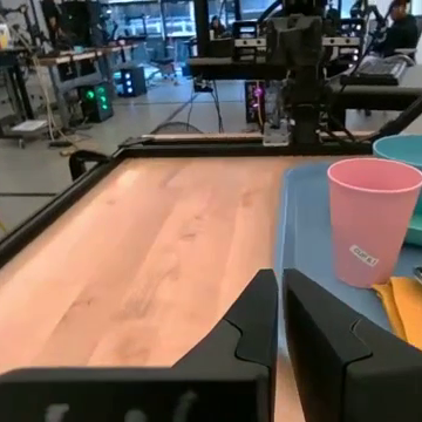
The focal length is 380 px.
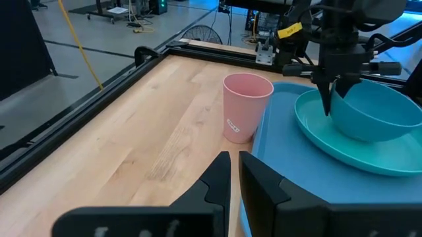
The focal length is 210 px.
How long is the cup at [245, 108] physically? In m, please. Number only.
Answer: 0.120
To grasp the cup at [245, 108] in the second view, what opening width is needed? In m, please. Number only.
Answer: 0.067
